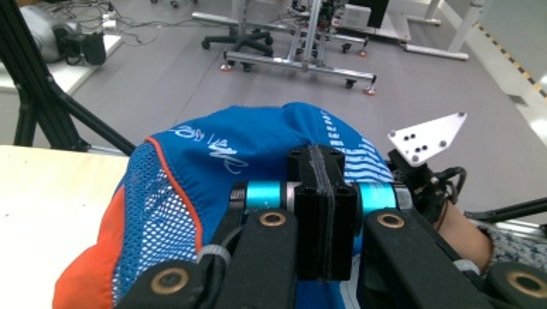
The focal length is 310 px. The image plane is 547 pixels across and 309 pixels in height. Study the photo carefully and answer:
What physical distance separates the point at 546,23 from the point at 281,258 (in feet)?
12.10

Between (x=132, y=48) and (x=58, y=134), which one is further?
(x=132, y=48)

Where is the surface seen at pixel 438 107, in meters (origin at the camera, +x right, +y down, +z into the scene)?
(1.059, -0.298, 1.925)

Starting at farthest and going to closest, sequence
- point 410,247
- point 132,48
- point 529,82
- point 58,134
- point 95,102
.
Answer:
point 529,82, point 132,48, point 95,102, point 58,134, point 410,247

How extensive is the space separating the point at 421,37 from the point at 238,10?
66.81 inches

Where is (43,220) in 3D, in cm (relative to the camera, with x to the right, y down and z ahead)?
(-29.0, 8.4, 39.2)

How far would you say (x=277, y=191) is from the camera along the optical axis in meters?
0.09

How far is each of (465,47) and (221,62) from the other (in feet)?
7.39

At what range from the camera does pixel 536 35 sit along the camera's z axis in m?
2.63

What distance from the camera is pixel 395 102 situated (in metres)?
1.92

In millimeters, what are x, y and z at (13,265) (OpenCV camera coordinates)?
(-290, 125, 348)

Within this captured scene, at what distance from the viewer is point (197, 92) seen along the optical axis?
5.856ft

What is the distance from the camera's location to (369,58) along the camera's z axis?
2.35 m

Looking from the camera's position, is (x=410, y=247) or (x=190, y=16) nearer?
(x=410, y=247)

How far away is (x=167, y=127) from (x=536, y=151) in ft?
6.70

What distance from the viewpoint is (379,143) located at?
1605 millimetres

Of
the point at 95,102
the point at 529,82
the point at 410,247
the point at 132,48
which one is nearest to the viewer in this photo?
the point at 410,247

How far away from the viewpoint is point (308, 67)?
6.390 ft

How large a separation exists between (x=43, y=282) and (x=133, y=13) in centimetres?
274.4

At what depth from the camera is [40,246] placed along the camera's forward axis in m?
0.37

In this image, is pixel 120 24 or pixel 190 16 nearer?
pixel 120 24

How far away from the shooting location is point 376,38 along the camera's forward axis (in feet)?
8.79

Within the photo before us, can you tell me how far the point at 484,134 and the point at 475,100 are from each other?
1.316ft
